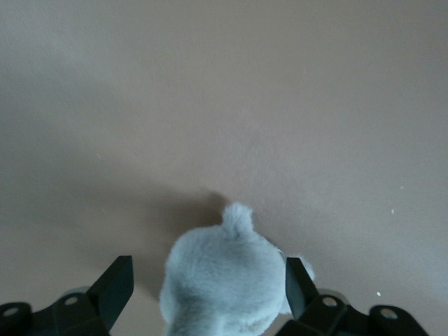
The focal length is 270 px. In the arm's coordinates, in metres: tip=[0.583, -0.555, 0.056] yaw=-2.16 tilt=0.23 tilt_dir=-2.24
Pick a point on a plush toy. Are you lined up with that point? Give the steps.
Plush toy: pixel (225, 273)
Going straight down, the gripper lands at: (208, 271)
Gap right in the picture ≈ 0.011 m
Gap up in the picture ≈ -0.002 m
Picture right, in the arm's axes = (cos(yaw), sin(yaw)) = (cos(-2.16), sin(-2.16)) = (-0.556, -0.831)
Picture up, in the arm's axes = (-sin(yaw), cos(yaw)) = (0.831, -0.556)
Move = gap right * picture right + gap up * picture up = 0.011 * (-0.556, -0.831) + (-0.002) * (0.831, -0.556) = (-0.008, -0.008) m
Goal = tip + move = (0.583, -0.555) + (-0.008, -0.008) = (0.575, -0.563) m
Distance to move = sqrt((-0.008)^2 + (-0.008)^2) = 0.011 m
Lined up (within 0.02 m)? 0.011 < 0.02, so yes
